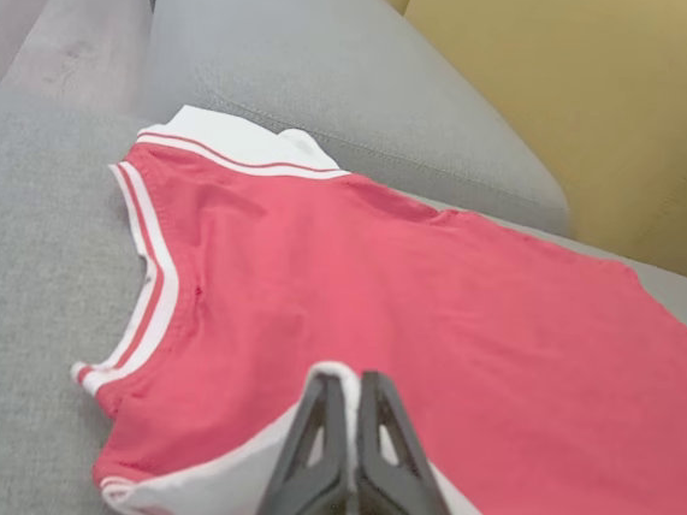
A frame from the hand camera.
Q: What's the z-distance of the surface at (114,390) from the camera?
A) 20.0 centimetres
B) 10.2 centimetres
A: A) 20.0 centimetres
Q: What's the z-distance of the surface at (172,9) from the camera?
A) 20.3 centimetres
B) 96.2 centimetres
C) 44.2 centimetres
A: B) 96.2 centimetres
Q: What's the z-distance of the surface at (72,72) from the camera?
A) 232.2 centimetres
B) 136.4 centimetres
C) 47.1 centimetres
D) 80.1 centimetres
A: B) 136.4 centimetres
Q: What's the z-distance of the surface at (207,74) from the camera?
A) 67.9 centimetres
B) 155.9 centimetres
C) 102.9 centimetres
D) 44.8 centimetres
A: A) 67.9 centimetres
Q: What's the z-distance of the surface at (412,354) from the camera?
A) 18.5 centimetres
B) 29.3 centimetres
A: B) 29.3 centimetres
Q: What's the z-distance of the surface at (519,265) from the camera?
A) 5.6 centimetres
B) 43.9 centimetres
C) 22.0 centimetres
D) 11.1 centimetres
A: B) 43.9 centimetres
